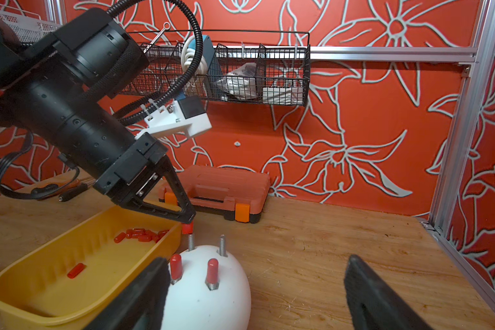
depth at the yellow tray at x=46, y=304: 12 in.
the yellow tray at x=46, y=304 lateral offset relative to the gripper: Left 12 in.
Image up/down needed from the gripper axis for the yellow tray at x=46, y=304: Down.
